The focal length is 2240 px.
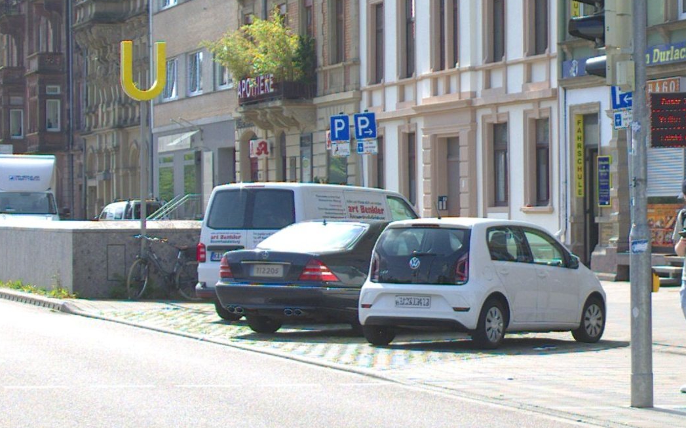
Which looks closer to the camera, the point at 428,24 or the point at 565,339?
the point at 565,339

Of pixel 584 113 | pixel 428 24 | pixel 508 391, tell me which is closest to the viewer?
pixel 508 391

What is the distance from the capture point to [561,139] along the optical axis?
163ft

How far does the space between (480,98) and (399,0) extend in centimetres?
733

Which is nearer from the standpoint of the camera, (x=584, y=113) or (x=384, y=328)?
(x=384, y=328)

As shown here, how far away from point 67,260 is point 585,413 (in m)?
27.1

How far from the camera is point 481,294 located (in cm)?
2533

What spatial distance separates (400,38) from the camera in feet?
199

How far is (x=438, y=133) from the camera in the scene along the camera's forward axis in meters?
56.6

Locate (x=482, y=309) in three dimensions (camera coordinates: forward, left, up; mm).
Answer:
(25185, -1564, -1063)

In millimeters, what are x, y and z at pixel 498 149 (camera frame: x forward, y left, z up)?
(52579, -3634, 1497)

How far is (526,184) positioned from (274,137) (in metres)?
22.8

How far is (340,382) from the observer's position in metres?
19.7

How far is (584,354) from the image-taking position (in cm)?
2389

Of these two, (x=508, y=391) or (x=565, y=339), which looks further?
(x=565, y=339)

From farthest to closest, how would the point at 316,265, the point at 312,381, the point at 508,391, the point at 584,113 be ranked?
the point at 584,113 → the point at 316,265 → the point at 312,381 → the point at 508,391

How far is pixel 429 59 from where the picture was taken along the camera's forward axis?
5793 centimetres

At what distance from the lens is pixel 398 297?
2589cm

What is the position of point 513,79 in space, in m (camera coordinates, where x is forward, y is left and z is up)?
(51.81, -3.93, 3.09)

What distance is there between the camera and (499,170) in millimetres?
52483

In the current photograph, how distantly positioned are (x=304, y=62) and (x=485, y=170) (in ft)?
42.2

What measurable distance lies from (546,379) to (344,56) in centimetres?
4452

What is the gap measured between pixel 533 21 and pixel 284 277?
23537 millimetres
